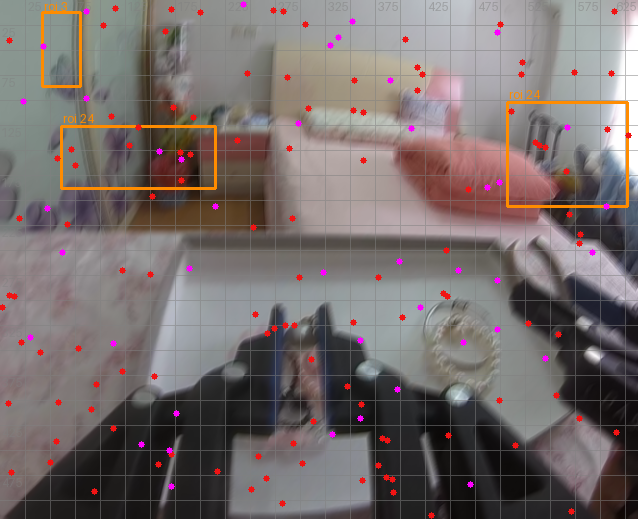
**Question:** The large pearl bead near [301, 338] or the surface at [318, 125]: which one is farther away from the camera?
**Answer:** The surface at [318, 125].

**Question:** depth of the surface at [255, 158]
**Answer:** About 1.72 metres.

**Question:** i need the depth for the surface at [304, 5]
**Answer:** About 1.43 metres.

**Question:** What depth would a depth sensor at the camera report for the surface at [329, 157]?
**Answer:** About 1.39 metres.

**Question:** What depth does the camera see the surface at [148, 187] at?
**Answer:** About 1.79 metres.

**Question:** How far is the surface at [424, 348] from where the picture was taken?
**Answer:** About 0.21 metres.

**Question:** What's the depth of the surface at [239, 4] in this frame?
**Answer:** About 1.34 metres.

